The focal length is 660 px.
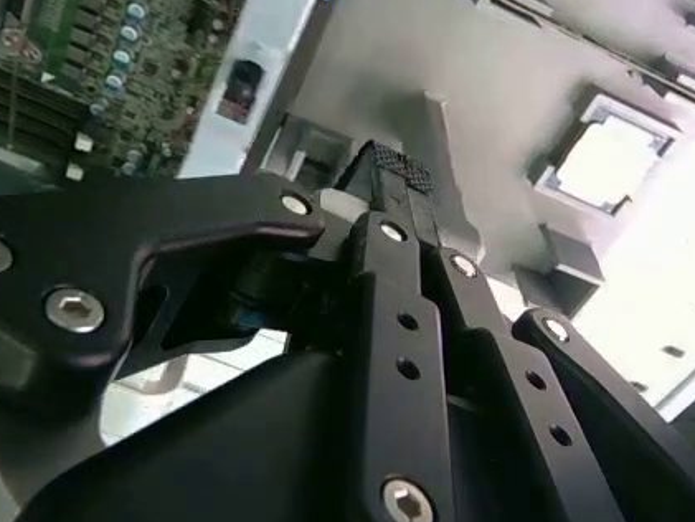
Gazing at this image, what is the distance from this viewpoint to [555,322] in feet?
0.412

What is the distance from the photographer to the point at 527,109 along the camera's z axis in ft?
1.179

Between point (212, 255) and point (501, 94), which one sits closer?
point (212, 255)

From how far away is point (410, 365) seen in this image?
88 mm

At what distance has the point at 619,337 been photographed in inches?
18.23

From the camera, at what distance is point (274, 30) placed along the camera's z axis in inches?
7.02

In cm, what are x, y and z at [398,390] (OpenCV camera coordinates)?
(0.6, 1.6, 8.1)

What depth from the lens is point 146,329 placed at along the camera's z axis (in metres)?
0.097

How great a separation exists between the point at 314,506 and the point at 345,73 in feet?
1.013

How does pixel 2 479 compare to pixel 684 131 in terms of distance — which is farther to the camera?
pixel 684 131

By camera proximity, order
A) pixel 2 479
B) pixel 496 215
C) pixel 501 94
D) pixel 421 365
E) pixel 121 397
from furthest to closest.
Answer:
pixel 496 215, pixel 501 94, pixel 121 397, pixel 421 365, pixel 2 479

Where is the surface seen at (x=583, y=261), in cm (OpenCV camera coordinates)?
(13.9, 0.0, 38.7)

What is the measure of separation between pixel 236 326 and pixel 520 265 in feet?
1.099

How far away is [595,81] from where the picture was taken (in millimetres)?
348

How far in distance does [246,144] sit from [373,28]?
0.168m

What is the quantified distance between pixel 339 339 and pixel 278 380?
1.7cm

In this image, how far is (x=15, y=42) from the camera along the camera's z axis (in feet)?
1.084

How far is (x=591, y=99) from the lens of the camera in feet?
1.135

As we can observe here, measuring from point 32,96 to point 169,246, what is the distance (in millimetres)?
312

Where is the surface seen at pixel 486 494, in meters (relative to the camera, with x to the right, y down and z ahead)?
(0.017, 0.029, 0.083)

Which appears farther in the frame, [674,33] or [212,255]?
[674,33]

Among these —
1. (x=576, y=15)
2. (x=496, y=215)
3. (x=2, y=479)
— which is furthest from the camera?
(x=496, y=215)

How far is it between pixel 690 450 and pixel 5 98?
1.202 feet
